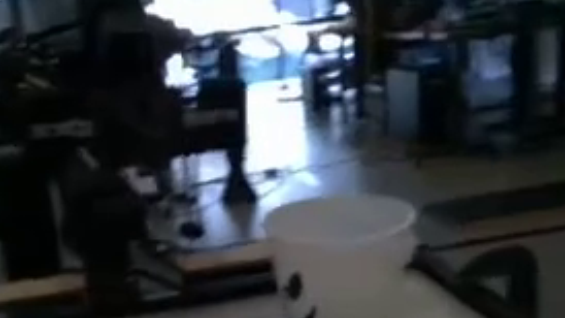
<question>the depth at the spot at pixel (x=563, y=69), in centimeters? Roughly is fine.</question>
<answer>527 cm</answer>
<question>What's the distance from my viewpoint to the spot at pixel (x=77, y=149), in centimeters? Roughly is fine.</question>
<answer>54 cm</answer>
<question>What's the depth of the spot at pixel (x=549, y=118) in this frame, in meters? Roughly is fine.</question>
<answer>5.11 m</answer>
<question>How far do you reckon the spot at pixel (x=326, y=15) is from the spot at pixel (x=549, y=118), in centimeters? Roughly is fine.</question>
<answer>183 cm</answer>
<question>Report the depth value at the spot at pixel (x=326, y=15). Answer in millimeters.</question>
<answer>5590 mm</answer>
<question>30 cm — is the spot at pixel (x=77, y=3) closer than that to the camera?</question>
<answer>No</answer>
